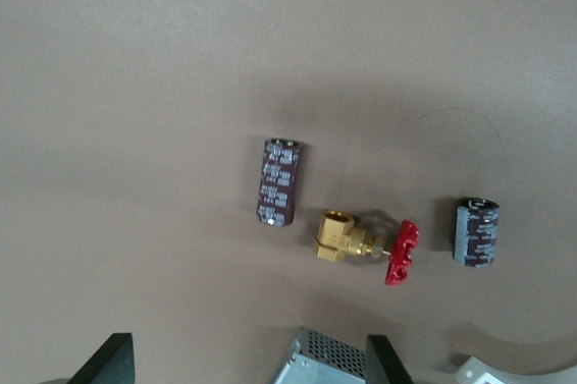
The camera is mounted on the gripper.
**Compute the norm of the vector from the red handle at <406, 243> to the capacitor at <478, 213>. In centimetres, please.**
Roughly 5.8 cm in a straight line.

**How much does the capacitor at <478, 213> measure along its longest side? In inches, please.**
2.1 in.

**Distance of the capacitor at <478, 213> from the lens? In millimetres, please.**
About 286 mm from the camera.

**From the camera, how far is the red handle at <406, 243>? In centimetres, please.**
It's about 28.6 cm away.

